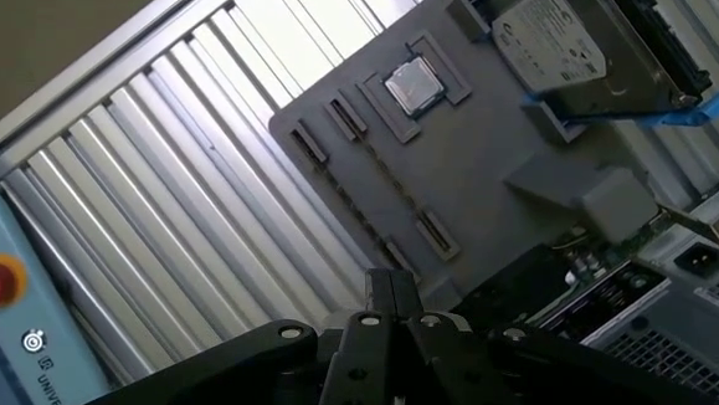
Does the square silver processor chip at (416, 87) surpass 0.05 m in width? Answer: no
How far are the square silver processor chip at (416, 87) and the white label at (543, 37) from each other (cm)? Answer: roughly 9.6 cm
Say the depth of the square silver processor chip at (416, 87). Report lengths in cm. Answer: roughly 35.3 cm
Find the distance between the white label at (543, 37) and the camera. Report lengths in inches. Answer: roughly 11.4 in
